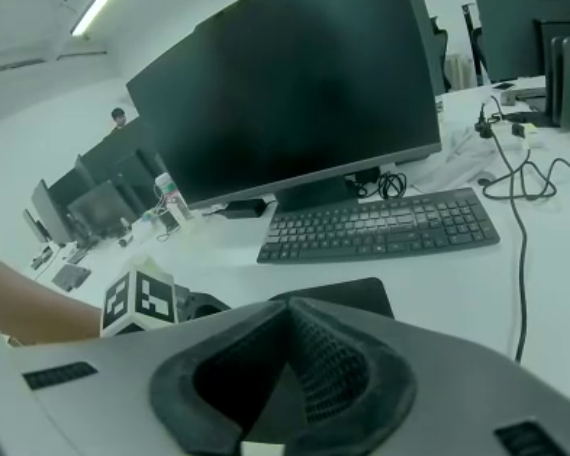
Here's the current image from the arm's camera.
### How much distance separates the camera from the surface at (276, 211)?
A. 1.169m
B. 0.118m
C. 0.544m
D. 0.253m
C

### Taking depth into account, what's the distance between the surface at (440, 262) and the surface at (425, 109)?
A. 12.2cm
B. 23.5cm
B

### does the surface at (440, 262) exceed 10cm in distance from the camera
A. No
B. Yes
B

